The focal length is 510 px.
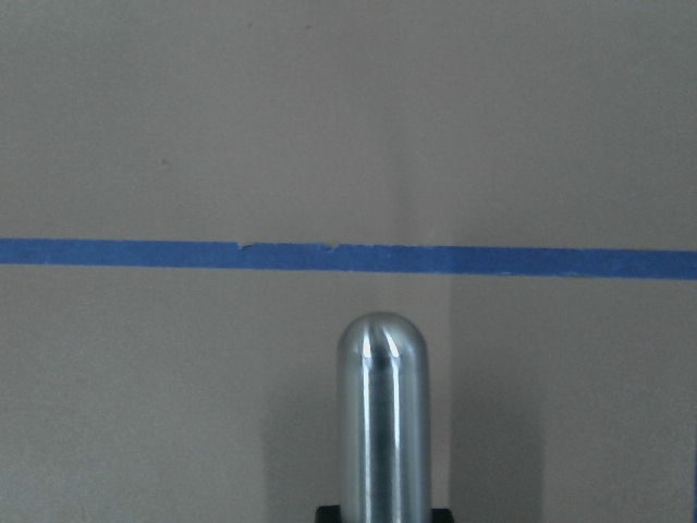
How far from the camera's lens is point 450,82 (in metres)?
0.175

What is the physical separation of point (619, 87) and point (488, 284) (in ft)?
0.260

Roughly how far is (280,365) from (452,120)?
106 millimetres

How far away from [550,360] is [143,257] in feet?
0.496

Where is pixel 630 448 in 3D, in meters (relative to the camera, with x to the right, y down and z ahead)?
(0.097, 0.064, 0.175)

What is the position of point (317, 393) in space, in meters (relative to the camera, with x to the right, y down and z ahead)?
(-0.011, 0.047, 0.184)

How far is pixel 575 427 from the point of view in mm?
176

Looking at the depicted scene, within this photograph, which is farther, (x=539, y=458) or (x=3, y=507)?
(x=3, y=507)

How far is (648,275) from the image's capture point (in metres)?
0.172

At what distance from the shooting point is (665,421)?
0.569 ft

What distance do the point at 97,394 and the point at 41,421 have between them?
0.084 feet

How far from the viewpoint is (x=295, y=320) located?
0.184 m

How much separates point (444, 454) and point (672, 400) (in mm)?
80

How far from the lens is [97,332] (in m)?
0.191

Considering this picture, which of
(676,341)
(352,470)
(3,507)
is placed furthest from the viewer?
(3,507)

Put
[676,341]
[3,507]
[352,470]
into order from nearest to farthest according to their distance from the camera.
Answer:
[352,470] < [676,341] < [3,507]

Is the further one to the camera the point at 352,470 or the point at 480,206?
the point at 480,206

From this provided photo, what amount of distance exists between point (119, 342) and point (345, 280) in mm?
89

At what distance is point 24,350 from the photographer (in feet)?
0.637

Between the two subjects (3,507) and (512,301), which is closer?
(512,301)

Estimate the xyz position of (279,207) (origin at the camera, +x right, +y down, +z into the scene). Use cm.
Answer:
(-2.5, -2.0, 18.2)

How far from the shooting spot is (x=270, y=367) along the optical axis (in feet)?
0.608

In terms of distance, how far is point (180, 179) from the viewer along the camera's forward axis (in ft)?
0.607
